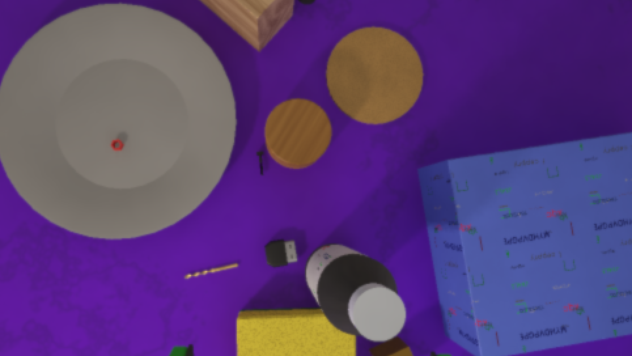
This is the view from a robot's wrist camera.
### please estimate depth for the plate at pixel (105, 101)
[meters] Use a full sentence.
Along the camera's viewing axis, the plate at pixel (105, 101) is 0.376 m out.

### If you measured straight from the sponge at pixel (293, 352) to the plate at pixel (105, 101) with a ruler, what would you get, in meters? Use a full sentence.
The 3D distance between the sponge at pixel (293, 352) and the plate at pixel (105, 101) comes to 0.297 m.

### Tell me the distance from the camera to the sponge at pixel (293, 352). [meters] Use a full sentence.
From where the picture was taken, the sponge at pixel (293, 352) is about 0.351 m away.

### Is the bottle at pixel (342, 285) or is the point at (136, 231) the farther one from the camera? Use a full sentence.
Of the two, the bottle at pixel (342, 285) and the point at (136, 231), the farther is the point at (136, 231).

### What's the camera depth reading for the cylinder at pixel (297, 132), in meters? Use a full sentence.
From where the picture was taken, the cylinder at pixel (297, 132) is about 0.364 m away.

